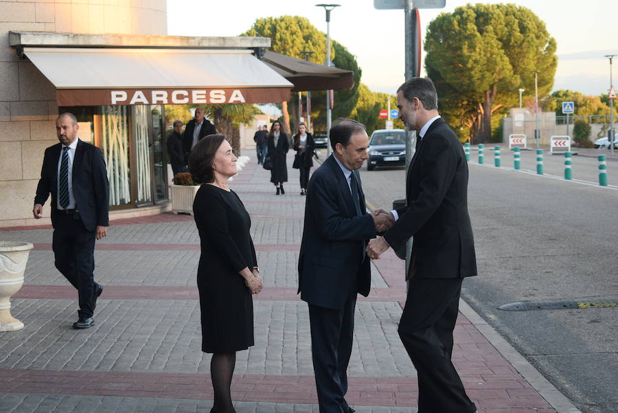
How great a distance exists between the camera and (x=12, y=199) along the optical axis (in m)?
14.0

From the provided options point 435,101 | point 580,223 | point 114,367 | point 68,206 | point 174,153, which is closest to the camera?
point 435,101

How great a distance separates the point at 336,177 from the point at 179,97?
9285 millimetres

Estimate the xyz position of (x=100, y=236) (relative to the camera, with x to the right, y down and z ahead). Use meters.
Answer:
(-1.74, 0.25, 7.17)

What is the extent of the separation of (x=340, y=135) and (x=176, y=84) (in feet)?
30.6

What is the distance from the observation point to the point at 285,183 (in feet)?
85.7

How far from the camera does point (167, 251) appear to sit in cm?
1135

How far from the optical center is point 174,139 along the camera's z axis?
17031 millimetres

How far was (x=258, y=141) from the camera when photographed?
1618 inches

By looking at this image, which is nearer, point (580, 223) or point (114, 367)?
point (114, 367)

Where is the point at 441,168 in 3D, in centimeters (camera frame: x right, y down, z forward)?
(66, -19, 426)

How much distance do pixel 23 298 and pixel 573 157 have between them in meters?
35.8

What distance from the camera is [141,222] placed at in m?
14.9

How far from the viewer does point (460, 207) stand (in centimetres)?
439

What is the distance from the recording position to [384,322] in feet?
23.8

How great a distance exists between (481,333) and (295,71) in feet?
32.6

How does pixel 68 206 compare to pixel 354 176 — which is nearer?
pixel 354 176

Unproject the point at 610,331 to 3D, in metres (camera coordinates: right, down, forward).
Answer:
(2.45, 1.02, 6.98)

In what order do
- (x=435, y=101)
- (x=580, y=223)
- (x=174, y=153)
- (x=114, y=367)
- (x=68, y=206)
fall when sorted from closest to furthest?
1. (x=435, y=101)
2. (x=114, y=367)
3. (x=68, y=206)
4. (x=580, y=223)
5. (x=174, y=153)

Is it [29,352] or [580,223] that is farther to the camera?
[580,223]

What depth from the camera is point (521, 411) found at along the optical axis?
4.86 metres

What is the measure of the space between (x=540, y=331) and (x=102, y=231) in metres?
3.72

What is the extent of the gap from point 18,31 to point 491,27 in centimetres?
6256
